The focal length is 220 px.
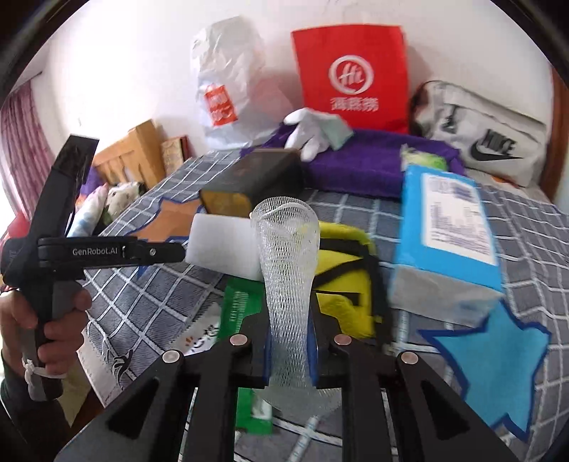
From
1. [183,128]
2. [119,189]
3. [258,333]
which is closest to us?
[258,333]

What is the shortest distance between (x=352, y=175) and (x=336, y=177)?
22 millimetres

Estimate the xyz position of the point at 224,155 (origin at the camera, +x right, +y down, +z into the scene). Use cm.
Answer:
(-15.3, -20.5, 47.3)

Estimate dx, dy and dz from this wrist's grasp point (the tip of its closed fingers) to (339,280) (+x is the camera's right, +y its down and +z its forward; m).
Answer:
(0.039, -0.006, 0.038)

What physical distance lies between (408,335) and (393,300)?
1.20 inches

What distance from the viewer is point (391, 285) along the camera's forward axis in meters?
0.143

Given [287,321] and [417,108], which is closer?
[287,321]

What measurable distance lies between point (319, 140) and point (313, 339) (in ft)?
1.245

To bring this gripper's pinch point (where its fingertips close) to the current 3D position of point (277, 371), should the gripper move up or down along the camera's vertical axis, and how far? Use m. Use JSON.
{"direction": "down", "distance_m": 0.026}

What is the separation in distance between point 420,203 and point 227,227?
16.5 cm

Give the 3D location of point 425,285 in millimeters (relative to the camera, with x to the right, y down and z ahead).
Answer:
(91, 29, 124)

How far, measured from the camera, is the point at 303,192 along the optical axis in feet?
0.984

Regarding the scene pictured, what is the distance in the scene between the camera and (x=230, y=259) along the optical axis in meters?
0.172

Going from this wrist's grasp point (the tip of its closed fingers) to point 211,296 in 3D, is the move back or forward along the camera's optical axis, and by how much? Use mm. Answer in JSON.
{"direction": "forward", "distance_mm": 62}

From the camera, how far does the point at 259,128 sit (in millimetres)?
435

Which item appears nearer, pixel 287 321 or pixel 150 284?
pixel 287 321

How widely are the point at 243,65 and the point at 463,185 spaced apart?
432mm

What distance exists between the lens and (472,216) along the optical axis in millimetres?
139

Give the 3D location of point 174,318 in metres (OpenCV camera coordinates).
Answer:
(-0.108, 0.072, 0.178)

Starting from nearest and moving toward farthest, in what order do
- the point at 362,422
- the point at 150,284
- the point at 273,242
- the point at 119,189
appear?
the point at 362,422, the point at 273,242, the point at 150,284, the point at 119,189

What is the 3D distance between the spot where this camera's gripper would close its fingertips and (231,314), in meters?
0.061

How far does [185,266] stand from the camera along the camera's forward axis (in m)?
0.225

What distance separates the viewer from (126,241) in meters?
0.117

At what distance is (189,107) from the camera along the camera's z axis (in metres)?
0.647

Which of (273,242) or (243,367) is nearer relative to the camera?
(243,367)

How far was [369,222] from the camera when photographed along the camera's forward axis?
237mm

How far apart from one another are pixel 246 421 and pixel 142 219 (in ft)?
1.171
